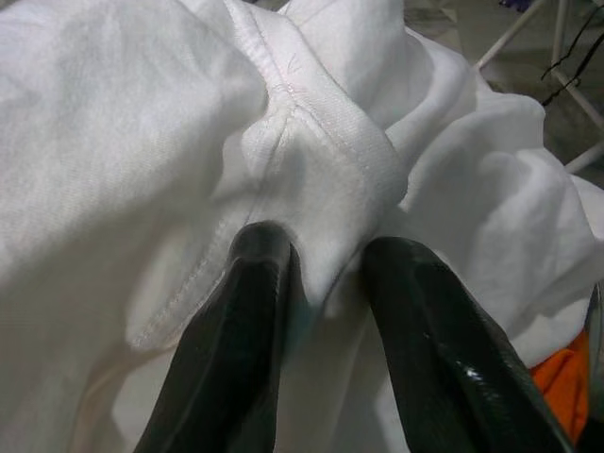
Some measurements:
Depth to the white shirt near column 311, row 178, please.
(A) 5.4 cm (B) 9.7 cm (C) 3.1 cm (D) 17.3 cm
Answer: B
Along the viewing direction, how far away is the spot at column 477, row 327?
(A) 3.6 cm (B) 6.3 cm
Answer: B
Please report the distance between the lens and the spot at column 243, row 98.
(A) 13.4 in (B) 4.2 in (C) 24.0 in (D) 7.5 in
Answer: B
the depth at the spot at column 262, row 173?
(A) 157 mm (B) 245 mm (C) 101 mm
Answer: C
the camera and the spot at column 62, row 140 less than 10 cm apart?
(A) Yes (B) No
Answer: A
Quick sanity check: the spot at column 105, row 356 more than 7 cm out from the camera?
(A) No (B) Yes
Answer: B
